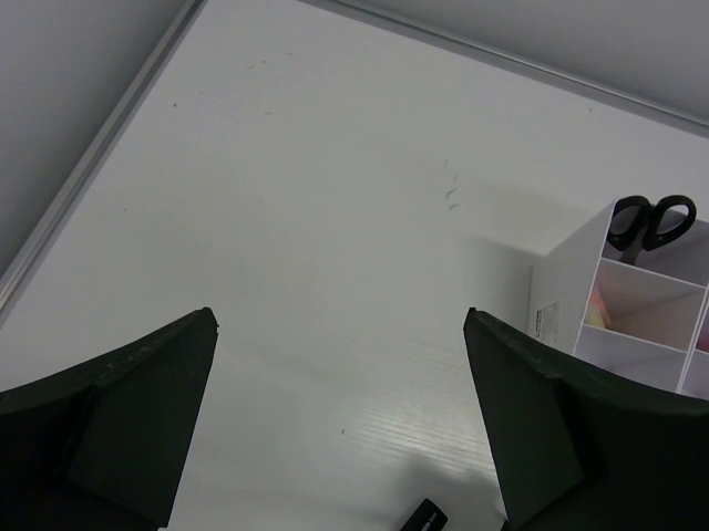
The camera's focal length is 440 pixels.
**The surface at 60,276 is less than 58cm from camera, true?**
yes

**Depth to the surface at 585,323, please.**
Maybe 34.8cm.

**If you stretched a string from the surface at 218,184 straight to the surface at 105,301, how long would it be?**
Roughly 15.5cm in a straight line.

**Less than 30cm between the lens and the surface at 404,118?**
no

